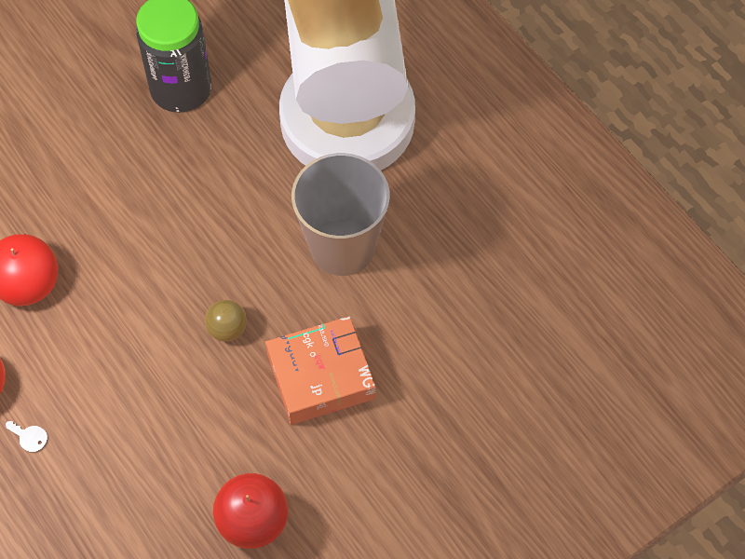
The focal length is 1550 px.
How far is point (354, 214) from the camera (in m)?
1.53
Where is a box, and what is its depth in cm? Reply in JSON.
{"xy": [320, 370], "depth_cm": 144.2}
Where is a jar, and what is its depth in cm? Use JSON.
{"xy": [173, 54], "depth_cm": 150.9}
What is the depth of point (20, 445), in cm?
144.3
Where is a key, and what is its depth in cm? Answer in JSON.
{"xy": [29, 437], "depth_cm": 144.3}
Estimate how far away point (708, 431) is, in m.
1.45
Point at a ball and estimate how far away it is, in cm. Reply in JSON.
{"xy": [225, 320], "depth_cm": 145.7}
